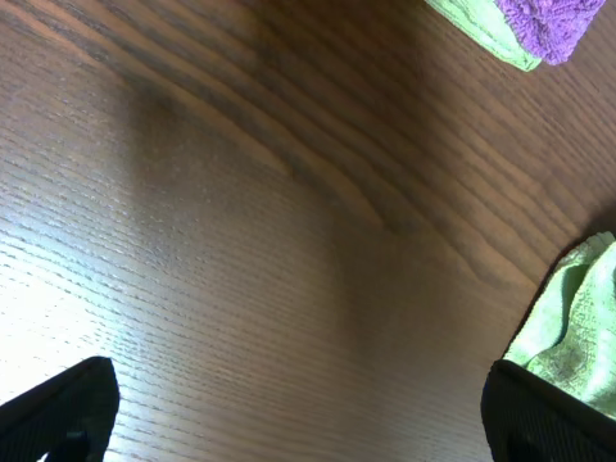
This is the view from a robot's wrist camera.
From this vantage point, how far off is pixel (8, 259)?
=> 0.163 meters
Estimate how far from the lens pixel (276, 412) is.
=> 0.222 meters
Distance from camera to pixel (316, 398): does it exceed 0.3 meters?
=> No
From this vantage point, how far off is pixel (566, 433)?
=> 0.068 meters
